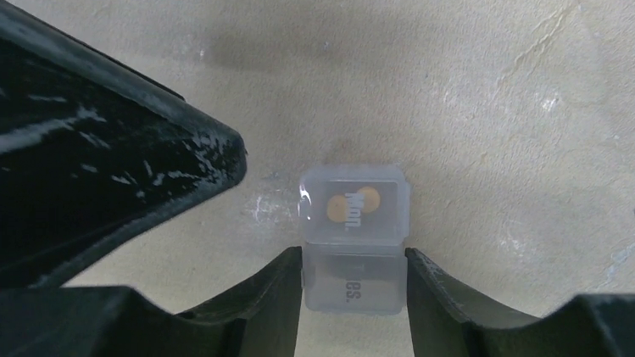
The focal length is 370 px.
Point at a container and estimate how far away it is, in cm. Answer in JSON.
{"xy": [354, 239], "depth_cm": 13.7}
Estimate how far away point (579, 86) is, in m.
0.142
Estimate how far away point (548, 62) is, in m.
0.142
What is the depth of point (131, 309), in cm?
3.8
